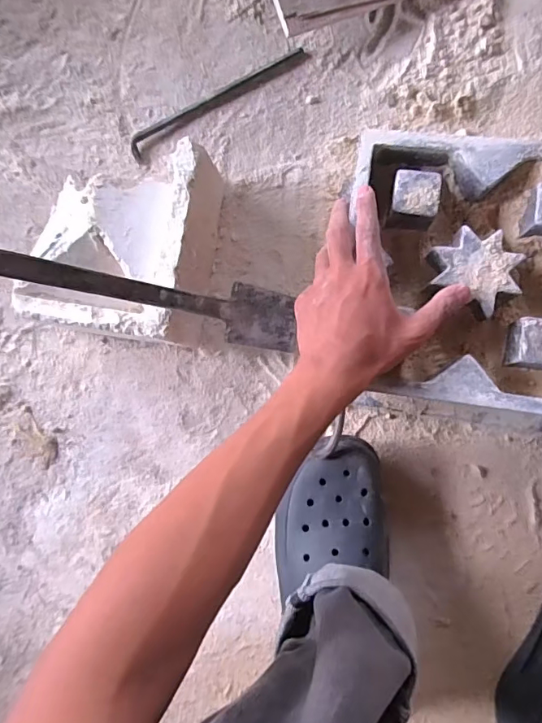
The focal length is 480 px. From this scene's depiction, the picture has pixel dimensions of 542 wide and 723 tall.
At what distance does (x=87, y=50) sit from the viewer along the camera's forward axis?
1.962 feet

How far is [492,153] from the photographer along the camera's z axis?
0.406 meters

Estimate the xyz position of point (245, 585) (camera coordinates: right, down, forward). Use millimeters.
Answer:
(-28, 252, 542)

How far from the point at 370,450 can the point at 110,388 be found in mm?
309

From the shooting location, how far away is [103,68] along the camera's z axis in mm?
595

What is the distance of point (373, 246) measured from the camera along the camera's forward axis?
15.37 inches

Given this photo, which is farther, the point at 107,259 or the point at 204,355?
the point at 204,355

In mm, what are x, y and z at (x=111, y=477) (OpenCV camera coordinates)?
(-186, 136, 564)

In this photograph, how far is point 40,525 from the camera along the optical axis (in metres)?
0.581

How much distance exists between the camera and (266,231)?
1.852ft

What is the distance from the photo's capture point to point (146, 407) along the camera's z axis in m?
0.563

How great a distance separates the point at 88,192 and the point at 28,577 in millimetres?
451

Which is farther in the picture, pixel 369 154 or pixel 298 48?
pixel 298 48

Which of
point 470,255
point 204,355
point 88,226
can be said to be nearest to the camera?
point 470,255

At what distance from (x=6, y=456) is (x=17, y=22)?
0.549 metres

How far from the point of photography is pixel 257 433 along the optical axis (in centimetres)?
31.8

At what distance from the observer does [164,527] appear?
263 millimetres

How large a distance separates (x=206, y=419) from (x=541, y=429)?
365mm

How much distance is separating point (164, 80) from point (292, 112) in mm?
161

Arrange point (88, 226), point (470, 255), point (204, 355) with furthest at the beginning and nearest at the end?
1. point (204, 355)
2. point (88, 226)
3. point (470, 255)

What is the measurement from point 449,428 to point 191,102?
0.484 metres

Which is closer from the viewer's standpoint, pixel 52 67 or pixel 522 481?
pixel 522 481

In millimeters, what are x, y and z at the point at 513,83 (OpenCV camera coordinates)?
(270, -309, 532)
